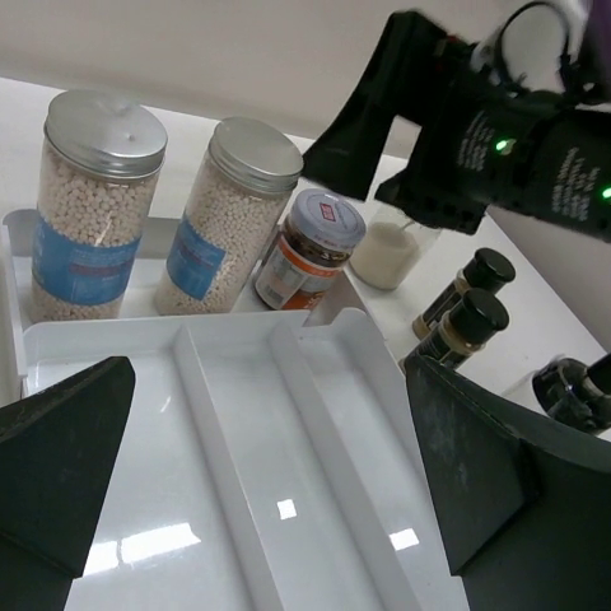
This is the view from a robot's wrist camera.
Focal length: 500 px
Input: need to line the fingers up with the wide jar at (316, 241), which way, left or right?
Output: Should be right.
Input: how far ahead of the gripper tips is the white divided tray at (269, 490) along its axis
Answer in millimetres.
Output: 32 millimetres.
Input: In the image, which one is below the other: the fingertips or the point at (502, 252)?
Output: In the image, the fingertips are below the point at (502, 252).
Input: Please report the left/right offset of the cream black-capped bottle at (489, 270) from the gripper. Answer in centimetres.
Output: Best guess: 18.3 centimetres to the right.
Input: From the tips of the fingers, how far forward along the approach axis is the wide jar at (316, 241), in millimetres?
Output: 195 millimetres along the approach axis.
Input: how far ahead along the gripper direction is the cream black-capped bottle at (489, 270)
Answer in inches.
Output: I'd say 8.6 inches.
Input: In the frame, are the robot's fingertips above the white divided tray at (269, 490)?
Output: Yes.
